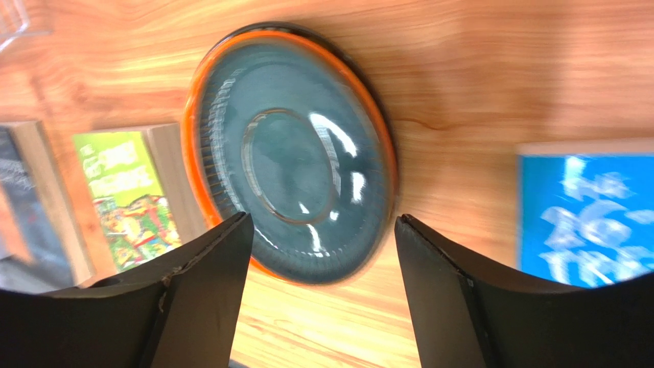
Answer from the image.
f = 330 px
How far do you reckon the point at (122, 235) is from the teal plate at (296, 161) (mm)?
228 mm.
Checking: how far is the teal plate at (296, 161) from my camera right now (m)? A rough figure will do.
0.20 m.
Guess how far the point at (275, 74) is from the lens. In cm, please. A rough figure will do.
18 cm.
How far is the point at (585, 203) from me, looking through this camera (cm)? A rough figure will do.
13 cm.
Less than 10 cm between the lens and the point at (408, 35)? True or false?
False.
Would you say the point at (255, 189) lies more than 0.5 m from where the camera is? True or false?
False.
